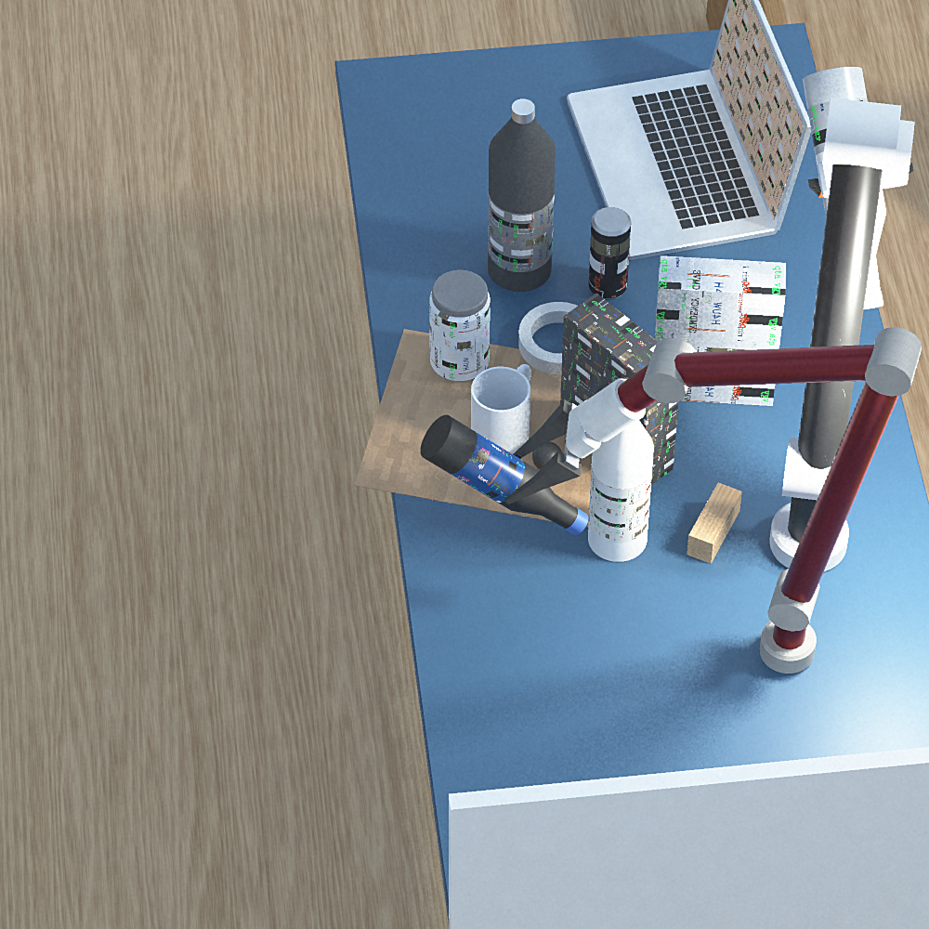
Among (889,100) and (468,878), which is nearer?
(468,878)

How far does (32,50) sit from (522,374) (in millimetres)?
1999

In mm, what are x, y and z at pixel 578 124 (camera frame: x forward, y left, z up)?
(4773, -161, 481)

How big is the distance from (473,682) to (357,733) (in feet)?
3.234

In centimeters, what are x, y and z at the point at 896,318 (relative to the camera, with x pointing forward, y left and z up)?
(567.3, -72.7, 24.7)

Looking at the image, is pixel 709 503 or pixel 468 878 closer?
pixel 468 878

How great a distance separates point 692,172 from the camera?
185.55 inches

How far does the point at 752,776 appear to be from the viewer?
3622 mm

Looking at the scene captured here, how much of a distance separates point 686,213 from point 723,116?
19.7 cm

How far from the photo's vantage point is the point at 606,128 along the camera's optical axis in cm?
476.7

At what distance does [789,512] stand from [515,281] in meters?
0.536

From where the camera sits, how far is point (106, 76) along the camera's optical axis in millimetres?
6030

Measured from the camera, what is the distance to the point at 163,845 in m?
5.016

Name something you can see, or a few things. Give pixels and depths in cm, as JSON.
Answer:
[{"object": "block", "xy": [713, 523], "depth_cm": 428.7}, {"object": "box", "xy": [722, 314], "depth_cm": 432.8}]

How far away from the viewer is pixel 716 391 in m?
4.448

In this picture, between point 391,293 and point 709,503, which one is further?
point 391,293

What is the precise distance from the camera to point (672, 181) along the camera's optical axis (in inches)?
185.11

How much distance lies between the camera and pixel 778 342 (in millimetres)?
4362
